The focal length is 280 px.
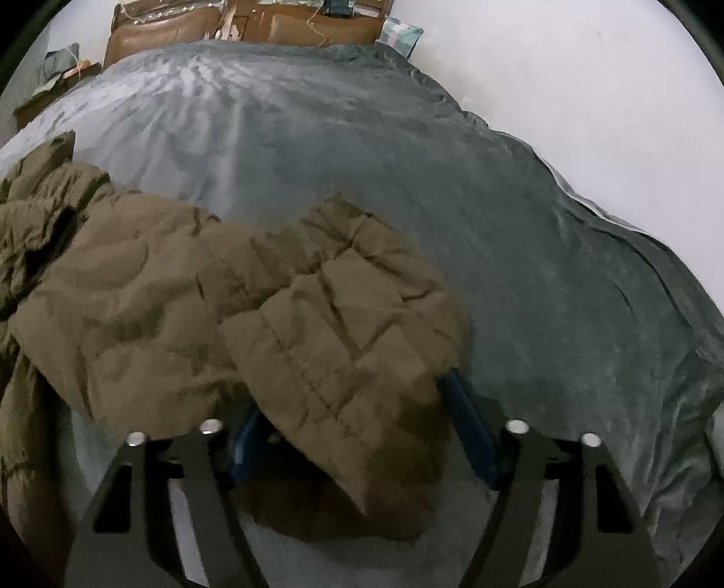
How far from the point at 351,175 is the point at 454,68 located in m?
0.923

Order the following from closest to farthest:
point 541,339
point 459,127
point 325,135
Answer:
point 541,339, point 325,135, point 459,127

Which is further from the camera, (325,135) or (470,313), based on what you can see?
(325,135)

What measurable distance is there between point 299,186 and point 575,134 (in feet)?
2.135

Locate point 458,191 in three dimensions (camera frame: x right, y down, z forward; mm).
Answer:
(119, -137, 330)

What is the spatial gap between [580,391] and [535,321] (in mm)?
85

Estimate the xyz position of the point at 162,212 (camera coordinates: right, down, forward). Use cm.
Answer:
(-15.9, -6.7, 17.0)

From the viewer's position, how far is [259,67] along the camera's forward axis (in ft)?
2.029

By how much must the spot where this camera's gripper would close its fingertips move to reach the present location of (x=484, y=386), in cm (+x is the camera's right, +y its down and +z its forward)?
(8.0, 2.4, 4.5)

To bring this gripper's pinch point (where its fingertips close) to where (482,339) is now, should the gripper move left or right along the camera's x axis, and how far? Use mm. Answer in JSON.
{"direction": "right", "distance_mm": 87}

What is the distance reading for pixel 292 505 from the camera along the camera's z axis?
103 millimetres

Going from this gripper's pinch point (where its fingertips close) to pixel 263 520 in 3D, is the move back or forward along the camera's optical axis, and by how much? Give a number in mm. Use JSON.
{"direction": "back", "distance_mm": 33}

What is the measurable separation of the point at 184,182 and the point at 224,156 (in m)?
0.065

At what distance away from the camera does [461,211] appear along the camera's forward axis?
0.300 meters

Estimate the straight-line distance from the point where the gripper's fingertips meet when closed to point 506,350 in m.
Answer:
0.129

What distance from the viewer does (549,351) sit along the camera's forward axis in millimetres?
212

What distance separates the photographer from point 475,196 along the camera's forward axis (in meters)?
0.336

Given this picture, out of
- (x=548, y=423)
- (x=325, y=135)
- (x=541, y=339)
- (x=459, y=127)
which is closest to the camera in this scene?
(x=548, y=423)

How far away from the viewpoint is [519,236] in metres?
0.311

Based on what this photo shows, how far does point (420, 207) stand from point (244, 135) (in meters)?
0.256

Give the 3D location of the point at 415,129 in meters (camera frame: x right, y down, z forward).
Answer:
(0.091, -0.309, 0.443)

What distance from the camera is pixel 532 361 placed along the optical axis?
0.199m

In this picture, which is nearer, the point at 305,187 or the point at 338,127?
the point at 305,187

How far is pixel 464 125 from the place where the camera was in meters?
0.565

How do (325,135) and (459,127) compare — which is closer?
(325,135)

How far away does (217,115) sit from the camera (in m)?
0.342

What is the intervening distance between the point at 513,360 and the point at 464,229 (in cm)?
14.8
